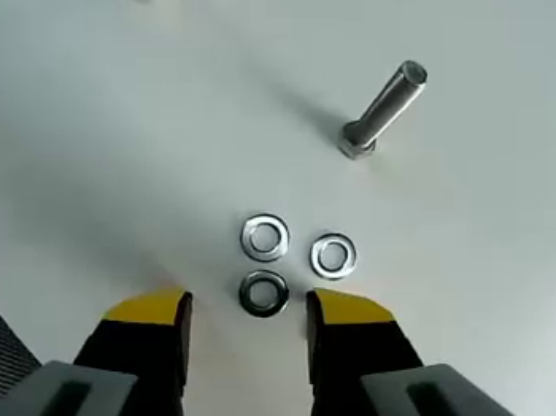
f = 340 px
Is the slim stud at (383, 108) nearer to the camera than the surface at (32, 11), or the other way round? slim stud at (383, 108)
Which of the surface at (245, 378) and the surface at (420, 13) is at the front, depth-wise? surface at (245, 378)
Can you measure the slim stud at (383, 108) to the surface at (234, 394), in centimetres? 12.6
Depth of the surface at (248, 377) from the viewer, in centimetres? 12.8
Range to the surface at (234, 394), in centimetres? 12.7
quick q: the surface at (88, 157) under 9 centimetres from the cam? No.
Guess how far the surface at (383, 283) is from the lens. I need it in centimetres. 13.9
